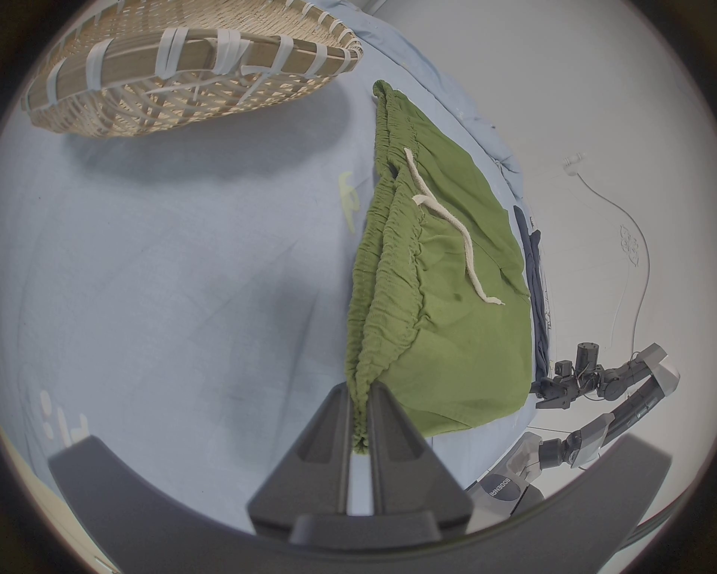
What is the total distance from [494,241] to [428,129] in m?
0.17

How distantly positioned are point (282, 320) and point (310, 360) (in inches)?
1.11

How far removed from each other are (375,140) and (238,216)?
164 millimetres

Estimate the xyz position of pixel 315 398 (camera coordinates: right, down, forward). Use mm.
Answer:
(-25, 65, 102)

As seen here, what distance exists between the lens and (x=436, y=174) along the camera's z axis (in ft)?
0.56

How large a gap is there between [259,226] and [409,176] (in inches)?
5.00

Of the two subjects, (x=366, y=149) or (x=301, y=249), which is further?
(x=366, y=149)

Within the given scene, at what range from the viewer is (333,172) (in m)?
0.14

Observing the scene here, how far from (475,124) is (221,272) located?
2.842 ft

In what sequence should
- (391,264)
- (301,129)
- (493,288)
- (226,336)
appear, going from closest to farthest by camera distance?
(226,336) < (391,264) < (301,129) < (493,288)

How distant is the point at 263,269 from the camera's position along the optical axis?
0.10 metres

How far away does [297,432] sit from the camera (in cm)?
9.1

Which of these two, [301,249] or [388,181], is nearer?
[301,249]

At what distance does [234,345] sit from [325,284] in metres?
0.06

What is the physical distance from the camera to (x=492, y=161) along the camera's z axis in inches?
24.64

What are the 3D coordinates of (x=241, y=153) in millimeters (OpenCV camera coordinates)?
(-77, -88, 100)

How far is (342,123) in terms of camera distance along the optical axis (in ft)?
0.52

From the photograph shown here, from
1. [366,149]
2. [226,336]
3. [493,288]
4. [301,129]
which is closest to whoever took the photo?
[226,336]

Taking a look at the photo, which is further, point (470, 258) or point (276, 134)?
point (470, 258)

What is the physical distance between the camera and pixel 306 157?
0.417ft

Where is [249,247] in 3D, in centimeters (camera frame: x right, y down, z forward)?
(-6.0, -2.2, 9.7)

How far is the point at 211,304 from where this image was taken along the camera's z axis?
8.2 centimetres

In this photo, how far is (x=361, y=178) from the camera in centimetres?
15.5
